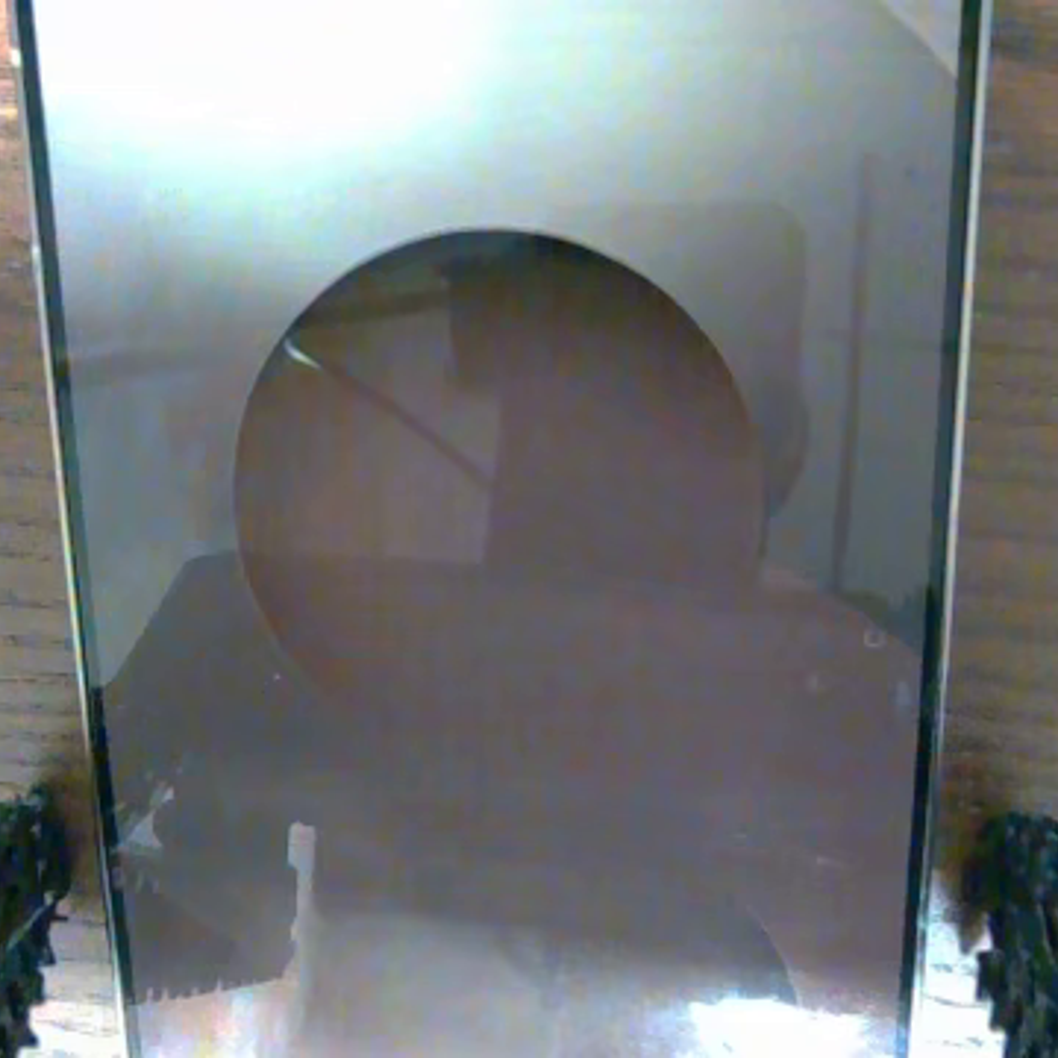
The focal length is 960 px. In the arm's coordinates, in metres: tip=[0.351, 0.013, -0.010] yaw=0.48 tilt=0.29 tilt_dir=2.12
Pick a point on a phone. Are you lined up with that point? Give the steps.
Phone: pixel (506, 265)
Going straight down, the gripper lands at: (531, 867)
Offset right in the image: about -0.003 m
Offset up in the image: about 0.058 m
Image right, in the arm's axes = (cos(yaw), sin(yaw)) = (cos(0.48), sin(0.48)) = (0.887, 0.462)
Image up, in the arm's axes = (-sin(yaw), cos(yaw)) = (-0.462, 0.887)
Move = offset right * image right + offset up * image up = -0.003 * (0.887, 0.462) + 0.058 * (-0.462, 0.887) = (-0.029, 0.050) m
Goal = tip + move = (0.351, 0.013) + (-0.029, 0.050) = (0.322, 0.063) m
Distance to move = sqrt((-0.029)^2 + 0.050^2) = 0.058 m
Lined up (within 0.02 m)? 0.058 >= 0.02, so no
